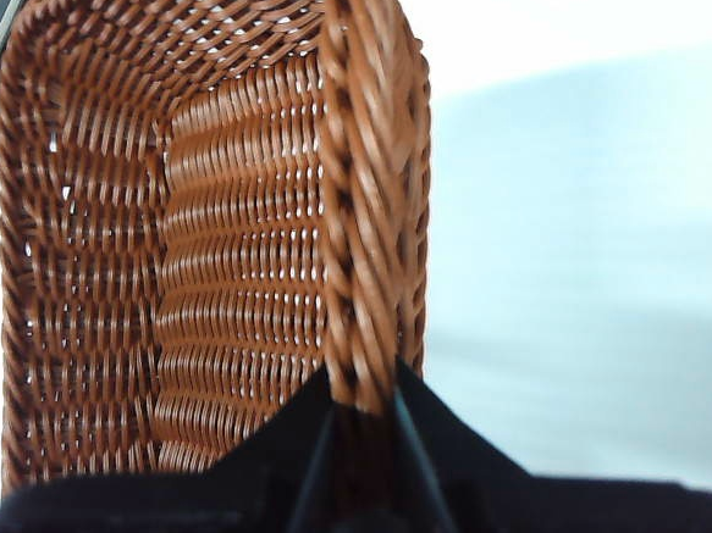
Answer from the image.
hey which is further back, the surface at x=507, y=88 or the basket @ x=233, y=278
The surface at x=507, y=88
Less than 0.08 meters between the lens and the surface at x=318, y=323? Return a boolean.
False
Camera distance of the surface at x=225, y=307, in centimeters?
Roughly 23.0 centimeters
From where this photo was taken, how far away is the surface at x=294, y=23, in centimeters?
Roughly 20.5 centimeters
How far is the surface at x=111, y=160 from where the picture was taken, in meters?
Roughly 0.252 meters
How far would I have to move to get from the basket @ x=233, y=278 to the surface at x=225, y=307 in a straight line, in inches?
Roughly 0.5 inches
